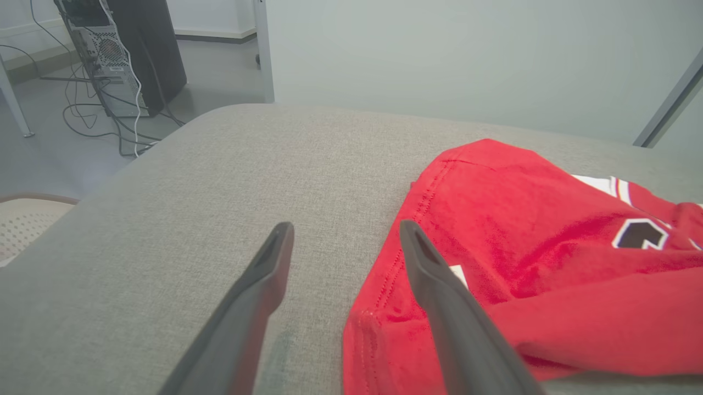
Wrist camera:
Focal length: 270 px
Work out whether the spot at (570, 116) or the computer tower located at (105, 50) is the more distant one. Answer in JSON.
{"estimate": "computer tower located at (105, 50)"}
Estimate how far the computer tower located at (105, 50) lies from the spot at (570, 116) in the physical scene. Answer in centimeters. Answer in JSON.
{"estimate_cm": 154.9}
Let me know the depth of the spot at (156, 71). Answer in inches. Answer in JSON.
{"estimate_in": 49.0}
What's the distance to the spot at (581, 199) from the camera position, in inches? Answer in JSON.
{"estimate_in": 7.8}
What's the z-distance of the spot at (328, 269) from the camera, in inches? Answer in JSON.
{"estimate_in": 7.2}
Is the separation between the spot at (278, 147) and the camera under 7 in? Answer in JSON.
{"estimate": false}
